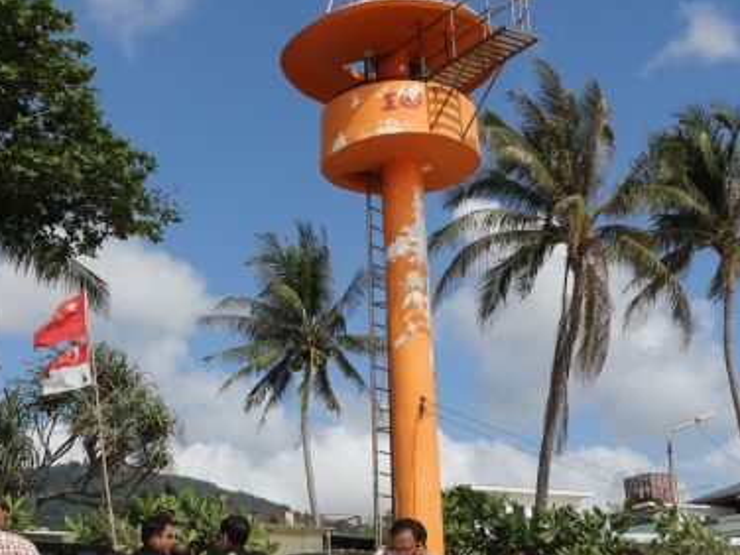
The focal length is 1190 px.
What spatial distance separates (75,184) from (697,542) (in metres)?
13.1

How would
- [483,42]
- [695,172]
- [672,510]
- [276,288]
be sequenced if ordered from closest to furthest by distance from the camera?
[483,42], [672,510], [695,172], [276,288]

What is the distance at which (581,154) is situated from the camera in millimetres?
26693

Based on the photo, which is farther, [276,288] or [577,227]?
[276,288]

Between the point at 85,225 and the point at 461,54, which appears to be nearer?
the point at 461,54

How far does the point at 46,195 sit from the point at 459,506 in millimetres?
10677

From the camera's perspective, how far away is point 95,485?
3100cm

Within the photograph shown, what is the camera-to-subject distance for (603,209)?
86.1ft

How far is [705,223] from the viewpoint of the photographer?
29.2m

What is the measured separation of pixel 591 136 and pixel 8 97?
12.6 meters

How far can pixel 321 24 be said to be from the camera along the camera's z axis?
633 inches

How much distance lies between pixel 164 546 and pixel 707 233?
23347 mm

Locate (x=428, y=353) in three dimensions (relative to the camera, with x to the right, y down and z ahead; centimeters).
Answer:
(77, 100, 1572)

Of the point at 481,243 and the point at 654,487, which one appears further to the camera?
the point at 654,487

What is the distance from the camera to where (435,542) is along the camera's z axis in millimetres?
14887

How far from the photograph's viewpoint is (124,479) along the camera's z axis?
2816cm

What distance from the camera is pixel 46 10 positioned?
74.4ft

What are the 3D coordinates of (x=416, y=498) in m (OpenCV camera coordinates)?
(0.59, 2.82, 15.23)

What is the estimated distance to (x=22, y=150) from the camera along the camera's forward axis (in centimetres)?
2255

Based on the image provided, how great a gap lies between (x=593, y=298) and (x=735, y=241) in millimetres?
5143

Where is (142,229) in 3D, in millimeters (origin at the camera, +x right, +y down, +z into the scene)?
(-4814, -1027, 25065)

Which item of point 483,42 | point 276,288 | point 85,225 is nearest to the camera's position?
point 483,42

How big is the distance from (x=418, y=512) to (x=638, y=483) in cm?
3195
